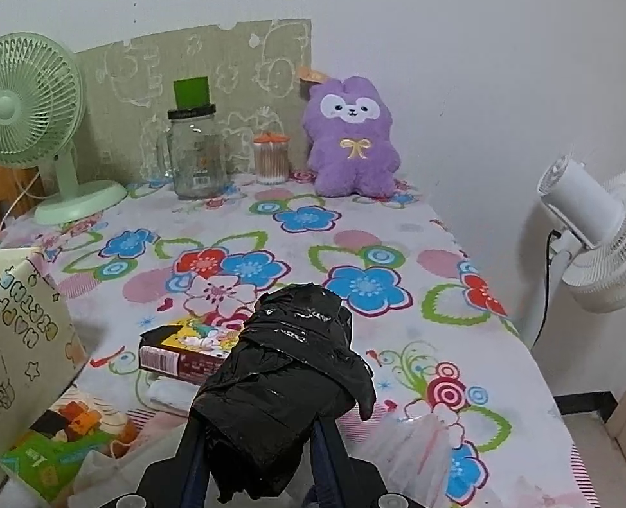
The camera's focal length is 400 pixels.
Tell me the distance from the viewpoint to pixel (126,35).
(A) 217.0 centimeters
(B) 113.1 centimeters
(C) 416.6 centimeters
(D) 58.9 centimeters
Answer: D
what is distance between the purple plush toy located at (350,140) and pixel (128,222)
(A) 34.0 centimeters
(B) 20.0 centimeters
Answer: A
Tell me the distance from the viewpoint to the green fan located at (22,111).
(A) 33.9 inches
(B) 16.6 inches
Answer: B
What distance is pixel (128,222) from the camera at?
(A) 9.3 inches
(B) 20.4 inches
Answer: B
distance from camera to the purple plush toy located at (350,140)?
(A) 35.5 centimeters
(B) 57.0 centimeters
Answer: B
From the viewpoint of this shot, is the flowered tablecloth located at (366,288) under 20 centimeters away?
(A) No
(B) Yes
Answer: A
